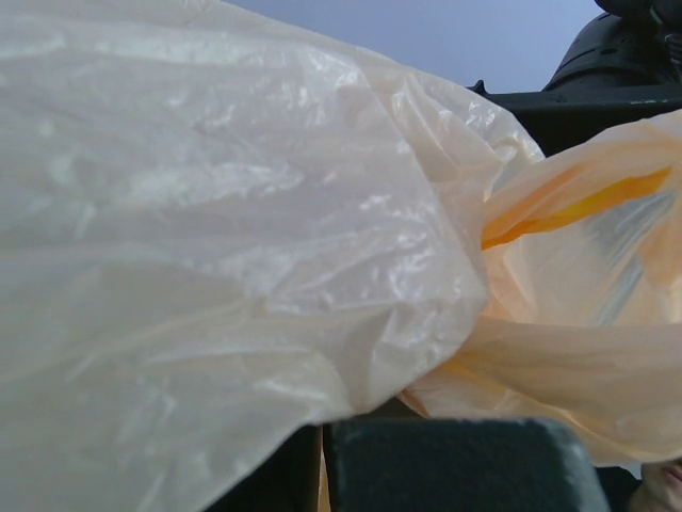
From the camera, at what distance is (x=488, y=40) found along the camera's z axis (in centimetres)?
51.0

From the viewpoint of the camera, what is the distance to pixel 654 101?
12.7 cm

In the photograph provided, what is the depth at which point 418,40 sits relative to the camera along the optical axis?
0.52 meters

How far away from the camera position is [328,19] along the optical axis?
1.603 ft

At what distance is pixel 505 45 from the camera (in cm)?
50.7

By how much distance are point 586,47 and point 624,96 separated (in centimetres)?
7.4

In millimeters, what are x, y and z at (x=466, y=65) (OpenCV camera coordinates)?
(151, -247, 526)

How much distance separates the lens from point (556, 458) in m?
0.03

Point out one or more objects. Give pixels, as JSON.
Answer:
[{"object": "bag", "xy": [214, 212]}]

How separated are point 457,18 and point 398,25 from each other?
2.91 inches

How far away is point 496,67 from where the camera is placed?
517 mm

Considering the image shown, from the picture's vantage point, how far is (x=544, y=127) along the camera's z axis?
0.452 ft

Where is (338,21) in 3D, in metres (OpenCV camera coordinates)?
(-0.011, -0.284, 0.492)
